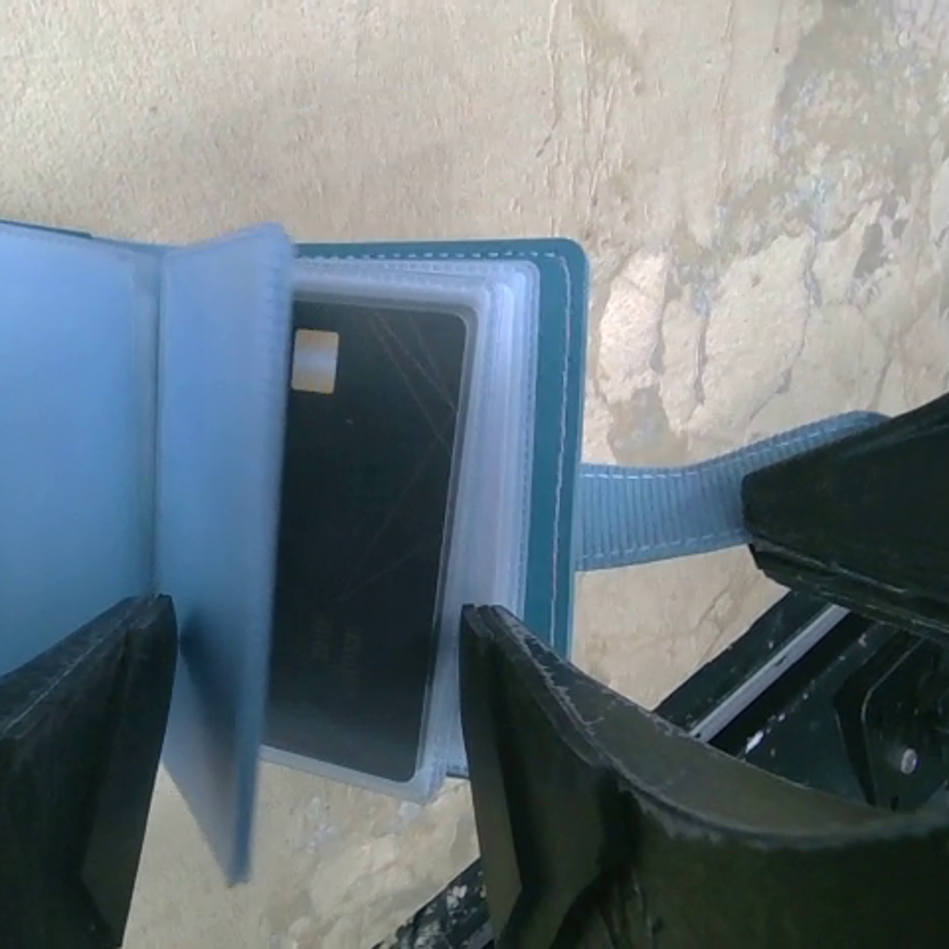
Along the gripper's forward direction, how far do the fingertips have left to the black card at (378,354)? A rough figure will do. Write numbers in words.
thirty-five millimetres
Estimate the left/right move needed to align the gripper with the black card. A rough figure will do. Write numbers in words.
right by eleven millimetres
